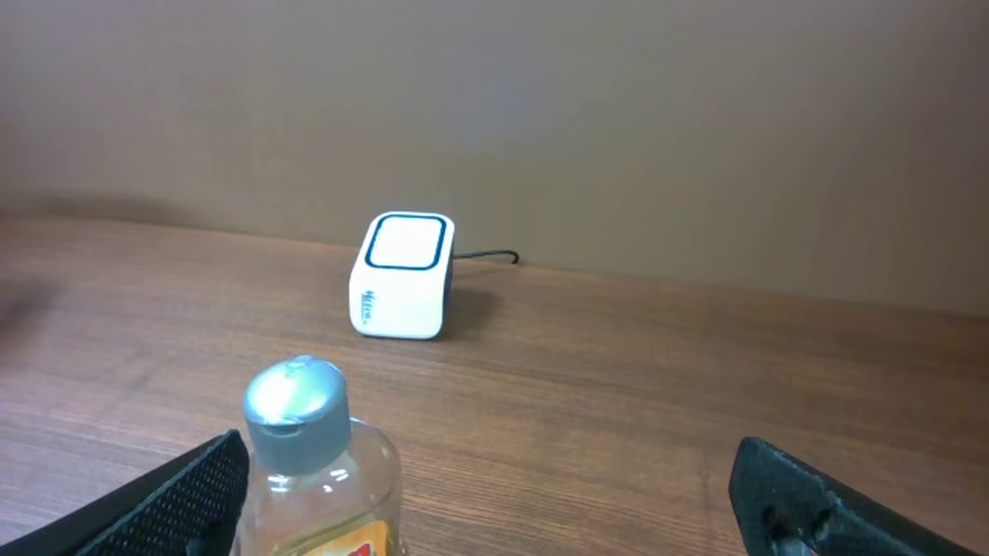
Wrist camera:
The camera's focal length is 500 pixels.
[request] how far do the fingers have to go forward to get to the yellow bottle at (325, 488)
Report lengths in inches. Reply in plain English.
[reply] Measured along the approach axis, the fingertips are short of the yellow bottle at (325, 488) by 1.9 in.
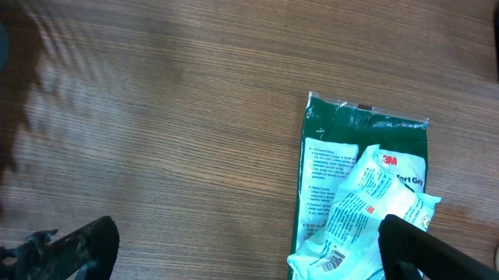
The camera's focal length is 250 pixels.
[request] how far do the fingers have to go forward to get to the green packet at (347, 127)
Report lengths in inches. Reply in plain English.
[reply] Measured along the approach axis, the fingertips are short of the green packet at (347, 127) by 6.3 in.
